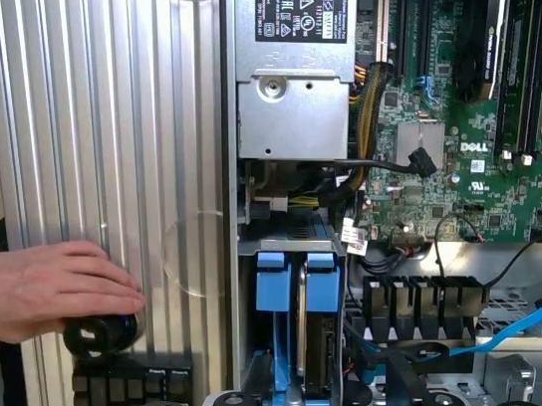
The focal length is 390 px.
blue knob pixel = Blue knob not visible.
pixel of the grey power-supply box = (x=292, y=75)
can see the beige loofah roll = False.
